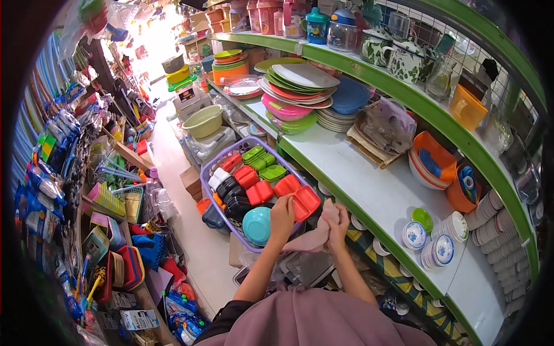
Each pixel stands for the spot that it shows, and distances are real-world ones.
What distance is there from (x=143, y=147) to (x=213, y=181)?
1.774 meters

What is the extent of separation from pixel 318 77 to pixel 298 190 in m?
0.423

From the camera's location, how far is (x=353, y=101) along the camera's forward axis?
59.4 centimetres

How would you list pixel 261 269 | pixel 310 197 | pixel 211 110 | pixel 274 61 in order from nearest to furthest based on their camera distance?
pixel 261 269 < pixel 310 197 < pixel 274 61 < pixel 211 110

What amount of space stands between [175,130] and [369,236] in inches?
71.21

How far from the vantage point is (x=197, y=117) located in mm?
931

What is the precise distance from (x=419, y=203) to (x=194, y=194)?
1674 mm

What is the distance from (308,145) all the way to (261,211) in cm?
30.5

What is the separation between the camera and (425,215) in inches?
17.12

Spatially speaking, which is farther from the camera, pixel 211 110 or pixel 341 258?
pixel 211 110

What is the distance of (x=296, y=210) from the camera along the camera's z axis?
0.504m

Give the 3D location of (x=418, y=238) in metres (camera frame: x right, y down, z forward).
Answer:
(0.412, 0.198, 0.403)

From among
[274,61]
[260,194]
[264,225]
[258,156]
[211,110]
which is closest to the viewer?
[264,225]

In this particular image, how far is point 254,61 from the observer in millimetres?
936

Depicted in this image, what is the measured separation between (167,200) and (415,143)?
6.329 ft

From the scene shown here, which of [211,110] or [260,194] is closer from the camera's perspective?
[260,194]

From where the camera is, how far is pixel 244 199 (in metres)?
0.644

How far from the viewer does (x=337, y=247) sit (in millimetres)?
424

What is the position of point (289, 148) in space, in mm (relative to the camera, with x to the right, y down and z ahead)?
(19, -98, 682)

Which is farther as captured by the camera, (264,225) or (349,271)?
(264,225)

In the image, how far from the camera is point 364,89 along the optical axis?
0.577m

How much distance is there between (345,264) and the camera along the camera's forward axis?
40.3cm

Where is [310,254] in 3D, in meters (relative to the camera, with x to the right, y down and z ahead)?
(0.120, 0.360, 0.732)
